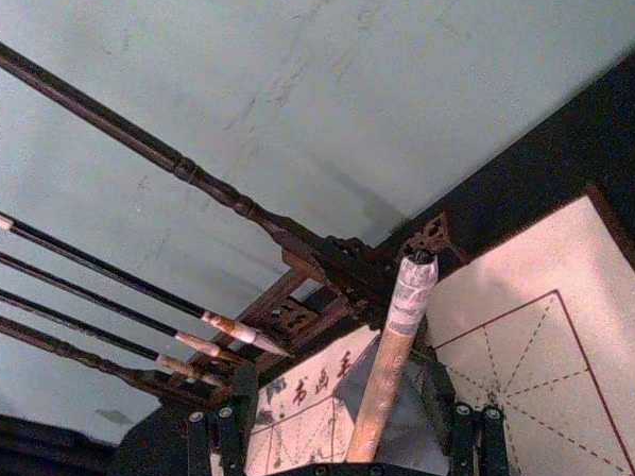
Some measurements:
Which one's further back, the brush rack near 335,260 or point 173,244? point 173,244
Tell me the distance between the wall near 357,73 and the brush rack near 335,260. That's roughly 0.143 m.
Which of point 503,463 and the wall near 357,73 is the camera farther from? The wall near 357,73 is the farther one.
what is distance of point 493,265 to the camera Depth: 0.288 m.
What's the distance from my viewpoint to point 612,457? I'd estimate 0.181 m.
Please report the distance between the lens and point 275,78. 0.320 m.
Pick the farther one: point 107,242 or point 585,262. My answer is point 107,242.
